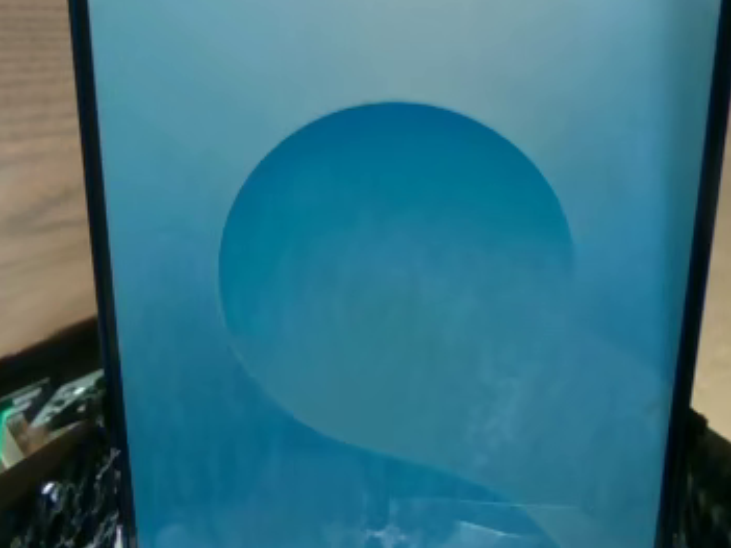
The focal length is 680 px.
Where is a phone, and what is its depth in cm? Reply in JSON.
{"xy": [405, 34], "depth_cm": 7.4}
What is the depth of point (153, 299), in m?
0.081
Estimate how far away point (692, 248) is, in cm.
7.8
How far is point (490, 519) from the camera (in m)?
0.087
